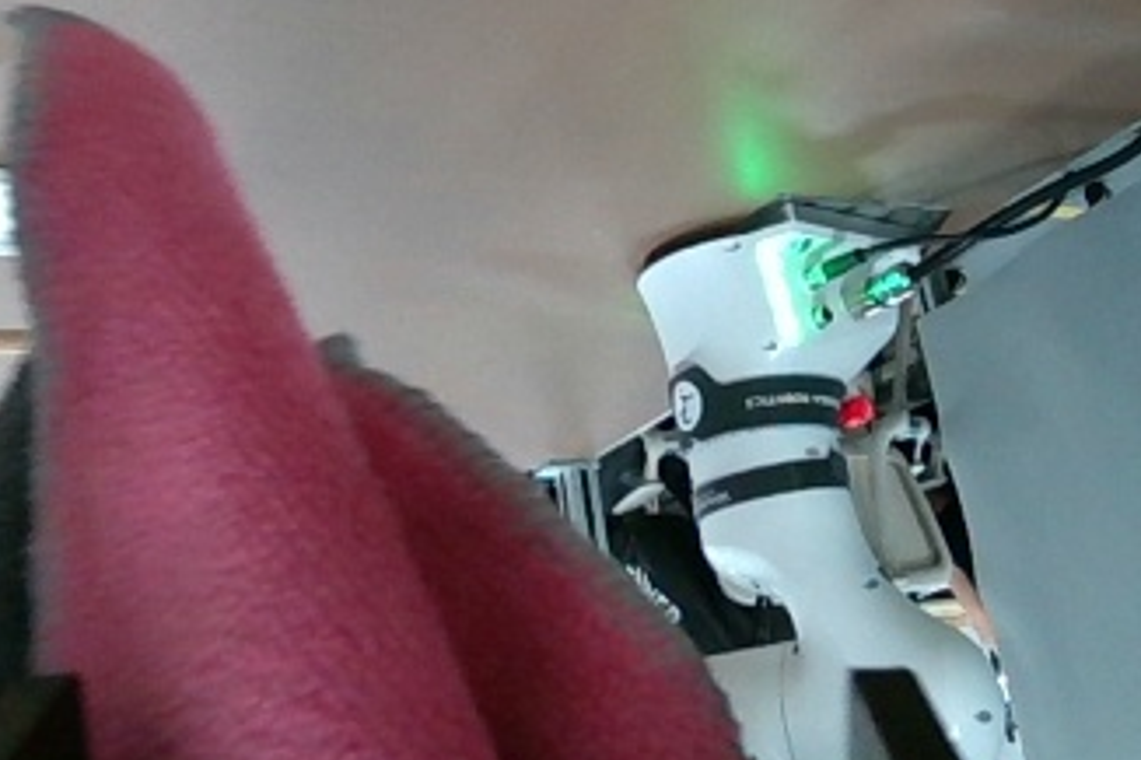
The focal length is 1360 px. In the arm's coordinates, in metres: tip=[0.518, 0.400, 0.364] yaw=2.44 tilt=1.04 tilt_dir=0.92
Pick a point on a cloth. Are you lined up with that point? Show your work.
Cloth: pixel (341, 653)
Spot straight below the gripper: (472, 691)
Offset right in the picture: about -0.013 m
Offset up in the picture: about 0.017 m
Picture right, in the arm's axes = (cos(yaw), sin(yaw)) = (cos(2.44), sin(2.44)) = (-0.764, 0.645)
Picture up, in the arm's axes = (-sin(yaw), cos(yaw)) = (-0.645, -0.764)
Move = offset right * picture right + offset up * picture up = -0.013 * (-0.764, 0.645) + 0.017 * (-0.645, -0.764) = (-0.001, -0.021) m
Target = tip + move = (0.518, 0.400) + (-0.001, -0.021) = (0.517, 0.379) m
Length of the move = sqrt((-0.001)^2 + (-0.021)^2) = 0.021 m
Lined up (within 0.02 m)? 0.021 >= 0.02, so no
